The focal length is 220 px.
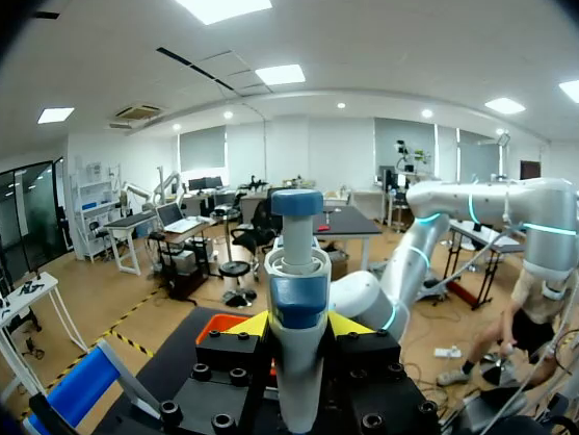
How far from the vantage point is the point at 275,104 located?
3895 mm

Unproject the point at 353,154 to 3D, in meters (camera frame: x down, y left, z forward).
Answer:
(-1.465, -1.472, 4.813)

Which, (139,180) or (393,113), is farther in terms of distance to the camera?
(139,180)

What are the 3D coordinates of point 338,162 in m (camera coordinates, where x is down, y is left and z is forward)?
(-1.263, -1.113, 4.895)

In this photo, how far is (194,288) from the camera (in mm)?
2291

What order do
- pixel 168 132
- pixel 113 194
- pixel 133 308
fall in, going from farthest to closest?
pixel 168 132 → pixel 113 194 → pixel 133 308

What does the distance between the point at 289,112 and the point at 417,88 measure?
2793 mm

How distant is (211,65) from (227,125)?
3227mm

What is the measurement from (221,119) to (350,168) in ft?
10.450

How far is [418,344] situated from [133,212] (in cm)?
575.3

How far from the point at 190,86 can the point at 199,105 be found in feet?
3.252

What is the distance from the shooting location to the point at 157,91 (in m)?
2.415

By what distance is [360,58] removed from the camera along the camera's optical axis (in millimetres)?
2026

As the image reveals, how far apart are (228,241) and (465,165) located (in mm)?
5593

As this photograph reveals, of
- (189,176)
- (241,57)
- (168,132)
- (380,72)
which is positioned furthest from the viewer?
(189,176)

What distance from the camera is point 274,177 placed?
5.152 m

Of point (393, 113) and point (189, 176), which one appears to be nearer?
point (393, 113)

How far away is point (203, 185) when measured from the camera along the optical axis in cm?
555.2

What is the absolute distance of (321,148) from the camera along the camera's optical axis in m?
4.878

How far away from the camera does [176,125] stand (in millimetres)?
4444

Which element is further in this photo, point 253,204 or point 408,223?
point 408,223

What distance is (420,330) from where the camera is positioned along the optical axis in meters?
1.459

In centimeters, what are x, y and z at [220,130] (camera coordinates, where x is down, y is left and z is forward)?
(-227.1, 178.6, 525.5)
